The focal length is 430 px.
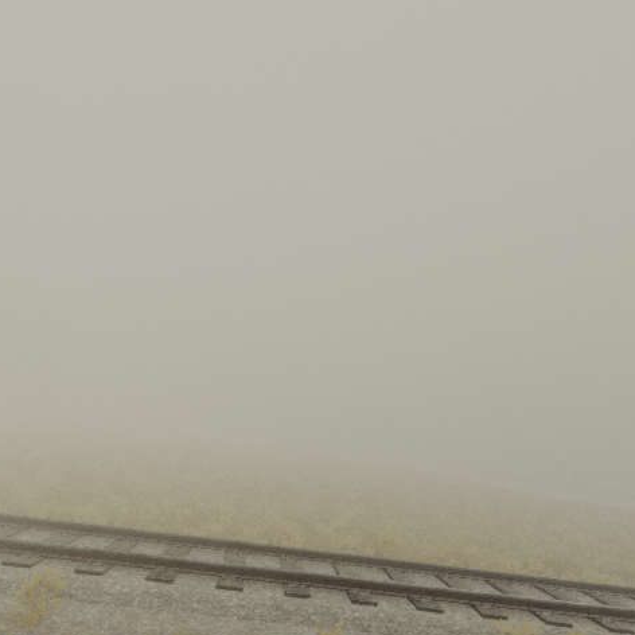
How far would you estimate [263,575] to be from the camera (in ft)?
24.6

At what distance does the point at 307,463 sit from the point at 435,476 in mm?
13303

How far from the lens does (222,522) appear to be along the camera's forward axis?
13.0m

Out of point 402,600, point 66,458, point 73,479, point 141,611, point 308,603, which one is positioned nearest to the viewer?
point 141,611

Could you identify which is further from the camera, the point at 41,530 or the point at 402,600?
the point at 41,530

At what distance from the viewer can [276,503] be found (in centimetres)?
1754

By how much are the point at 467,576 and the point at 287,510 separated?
335 inches

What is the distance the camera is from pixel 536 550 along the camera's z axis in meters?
14.4

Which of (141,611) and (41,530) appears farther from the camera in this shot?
(41,530)

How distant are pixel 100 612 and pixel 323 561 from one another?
14.4ft

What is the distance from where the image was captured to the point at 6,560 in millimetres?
6737

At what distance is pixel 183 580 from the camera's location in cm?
712

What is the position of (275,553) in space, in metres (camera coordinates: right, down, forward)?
(-0.87, 4.73, 9.00)

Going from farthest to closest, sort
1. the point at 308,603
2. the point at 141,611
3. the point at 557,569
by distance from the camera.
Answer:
the point at 557,569, the point at 308,603, the point at 141,611

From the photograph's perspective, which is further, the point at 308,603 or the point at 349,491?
the point at 349,491

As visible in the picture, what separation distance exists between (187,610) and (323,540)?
608cm

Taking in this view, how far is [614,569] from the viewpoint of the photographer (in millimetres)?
13878

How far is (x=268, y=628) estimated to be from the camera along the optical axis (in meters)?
6.24

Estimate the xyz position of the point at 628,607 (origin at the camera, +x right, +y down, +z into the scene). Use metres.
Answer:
(6.00, 5.57, 8.88)

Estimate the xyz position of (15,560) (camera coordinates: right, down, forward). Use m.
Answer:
(-4.66, 3.72, 6.79)

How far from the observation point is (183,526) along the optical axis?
12.1m
